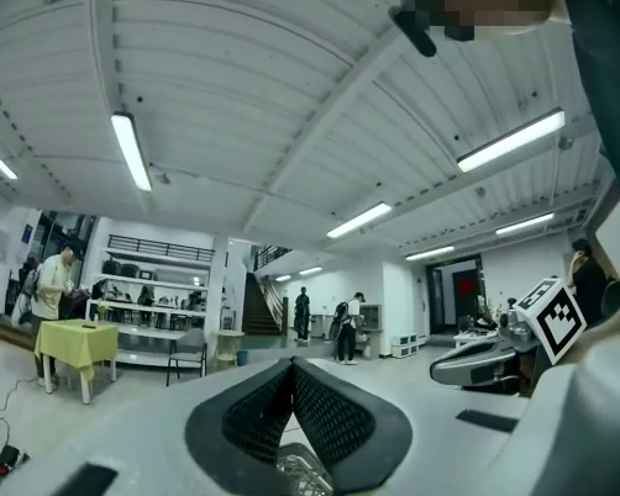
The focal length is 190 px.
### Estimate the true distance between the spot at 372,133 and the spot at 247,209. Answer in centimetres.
228.9 centimetres

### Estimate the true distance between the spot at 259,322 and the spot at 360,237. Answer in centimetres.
386.3 centimetres

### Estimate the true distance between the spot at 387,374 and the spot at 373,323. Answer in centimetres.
153.5 centimetres

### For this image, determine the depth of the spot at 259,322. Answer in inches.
210.9 inches

